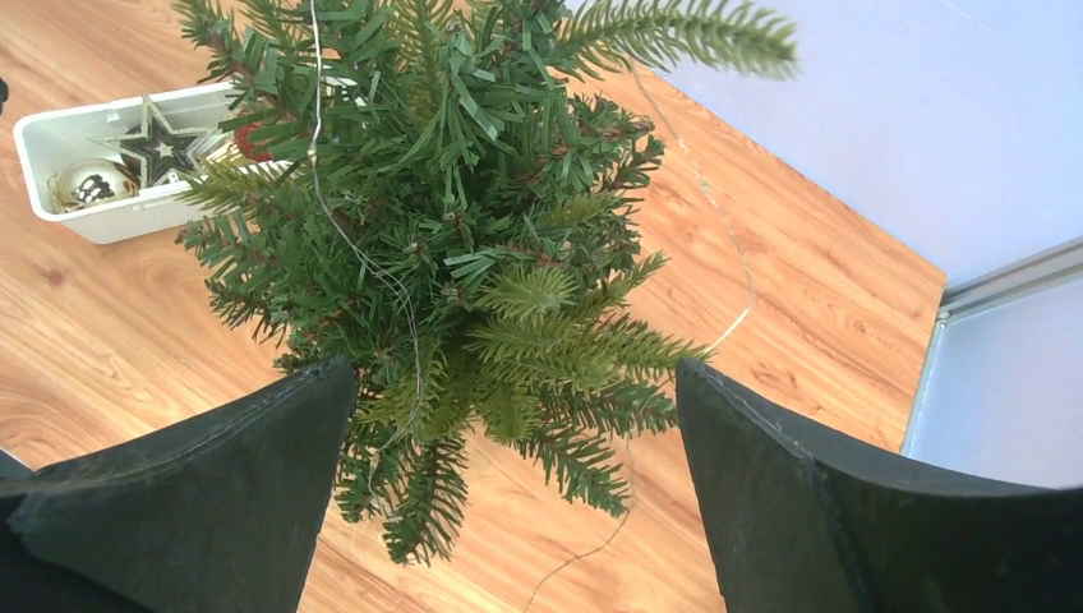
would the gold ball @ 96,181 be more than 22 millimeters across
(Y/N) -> Y
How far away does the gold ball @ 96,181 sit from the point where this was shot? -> About 439 millimeters
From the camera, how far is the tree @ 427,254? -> About 150 millimeters
